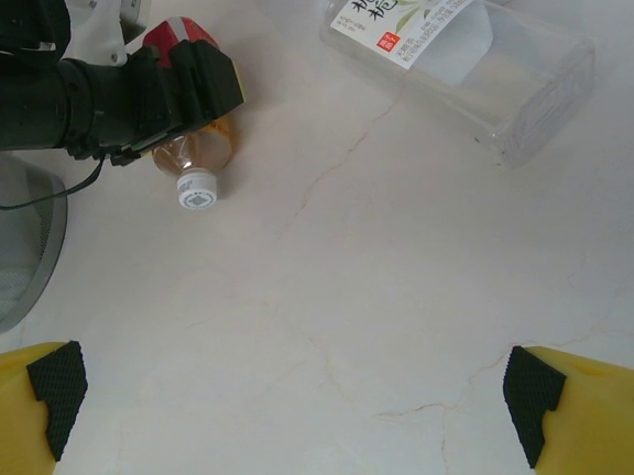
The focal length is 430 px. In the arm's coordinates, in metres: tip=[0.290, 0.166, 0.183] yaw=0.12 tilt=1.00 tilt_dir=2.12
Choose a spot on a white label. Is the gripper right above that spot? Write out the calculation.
White label: pixel (399, 12)
Where the gripper would land: (466, 384)
Error right in the image ~ 0.002 m
Error up in the image ~ 0.212 m
Image right, in the arm's axes = (cos(yaw), sin(yaw)) = (cos(0.12), sin(0.12)) = (0.993, 0.120)
Image up, in the arm's axes = (-sin(yaw), cos(yaw)) = (-0.120, 0.993)
Move = error right * image right + error up * image up = 0.002 * (0.993, 0.120) + 0.212 * (-0.120, 0.993) = (-0.023, 0.211) m
Target = tip + move = (0.290, 0.166) + (-0.023, 0.211) = (0.267, 0.377) m
Distance to move = sqrt((-0.023)**2 + 0.211**2) = 0.212 m
Lined up (within 0.02 m)? 0.212 >= 0.02, so no
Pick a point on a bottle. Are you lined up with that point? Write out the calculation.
Bottle: pixel (512, 76)
Where the gripper would land: (466, 384)
Error right in the image ~ 0.054 m
Error up in the image ~ 0.147 m
Image right, in the arm's axes = (cos(yaw), sin(yaw)) = (cos(0.12), sin(0.12)) = (0.993, 0.120)
Image up, in the arm's axes = (-sin(yaw), cos(yaw)) = (-0.120, 0.993)
Move = error right * image right + error up * image up = 0.054 * (0.993, 0.120) + 0.147 * (-0.120, 0.993) = (0.036, 0.152) m
Target = tip + move = (0.290, 0.166) + (0.036, 0.152) = (0.326, 0.318) m
Distance to move = sqrt(0.036**2 + 0.152**2) = 0.156 m
Lined up (within 0.02 m)? 0.156 >= 0.02, so no
